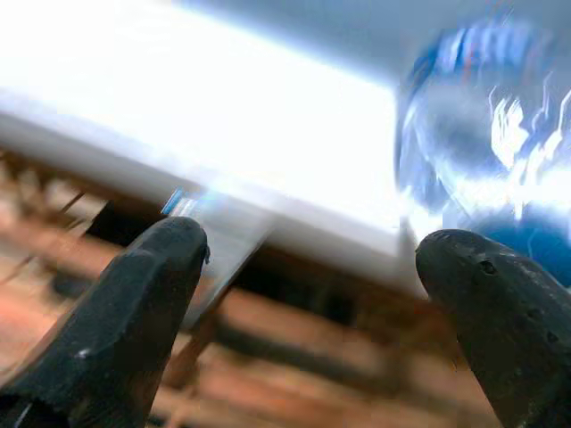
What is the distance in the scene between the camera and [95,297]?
6.2 cm

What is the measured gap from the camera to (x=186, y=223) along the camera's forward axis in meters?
0.10

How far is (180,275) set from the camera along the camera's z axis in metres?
0.08

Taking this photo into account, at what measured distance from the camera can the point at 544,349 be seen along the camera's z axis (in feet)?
0.20

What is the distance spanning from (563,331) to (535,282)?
12 millimetres

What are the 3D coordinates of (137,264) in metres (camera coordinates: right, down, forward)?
(-0.028, 0.011, 0.069)

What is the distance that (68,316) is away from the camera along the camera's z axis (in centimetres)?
6.0

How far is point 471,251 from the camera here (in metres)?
0.08

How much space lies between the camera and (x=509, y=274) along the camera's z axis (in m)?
0.07

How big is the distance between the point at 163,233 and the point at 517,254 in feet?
0.26

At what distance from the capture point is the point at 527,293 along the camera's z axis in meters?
0.07

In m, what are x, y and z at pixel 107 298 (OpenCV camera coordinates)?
(-0.031, 0.016, 0.062)

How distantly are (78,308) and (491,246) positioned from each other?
0.270 feet

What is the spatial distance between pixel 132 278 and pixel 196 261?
0.091ft

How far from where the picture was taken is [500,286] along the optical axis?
0.07 metres

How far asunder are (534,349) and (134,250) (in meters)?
0.08

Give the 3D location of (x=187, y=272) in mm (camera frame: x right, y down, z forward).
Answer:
(-24, 15, 87)

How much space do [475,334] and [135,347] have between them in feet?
0.23
